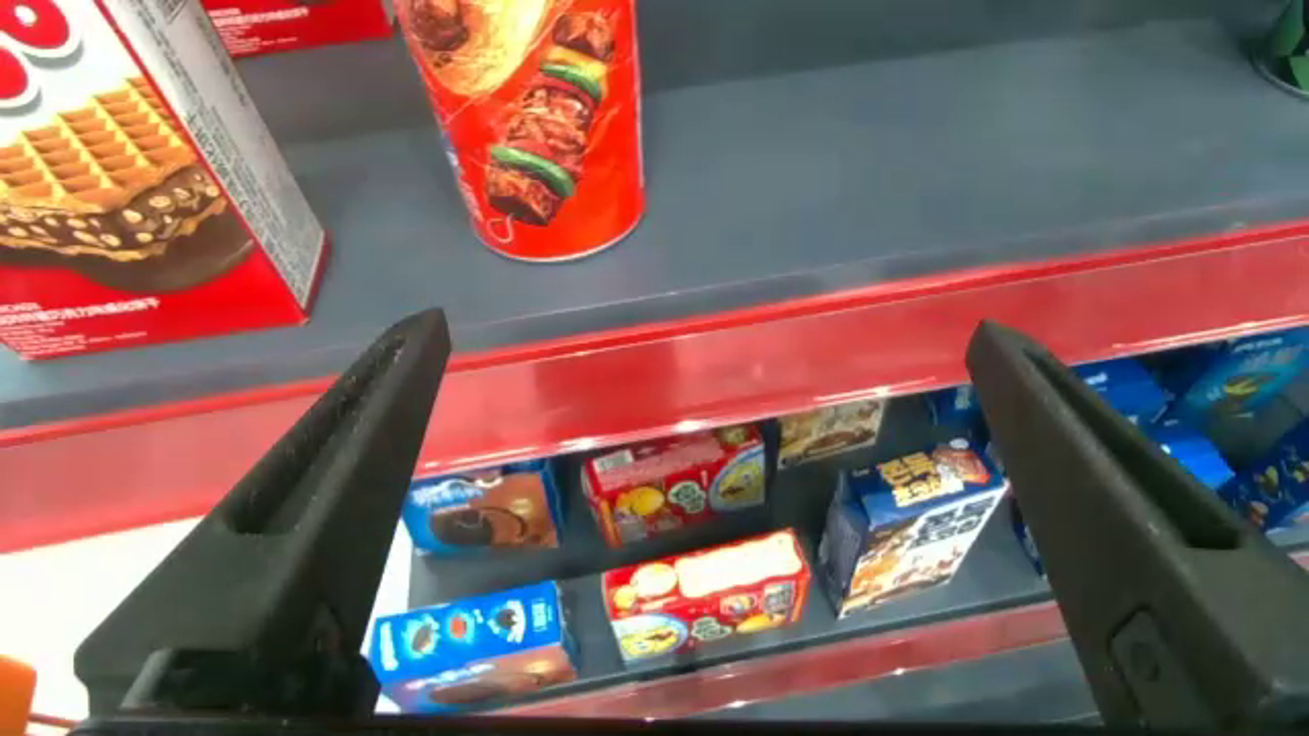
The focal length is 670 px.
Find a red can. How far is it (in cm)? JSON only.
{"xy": [528, 68], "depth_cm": 18.8}
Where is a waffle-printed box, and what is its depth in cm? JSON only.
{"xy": [160, 232], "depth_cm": 19.3}
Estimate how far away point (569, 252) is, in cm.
23.5
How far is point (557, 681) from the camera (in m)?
0.511
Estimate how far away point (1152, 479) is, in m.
0.087
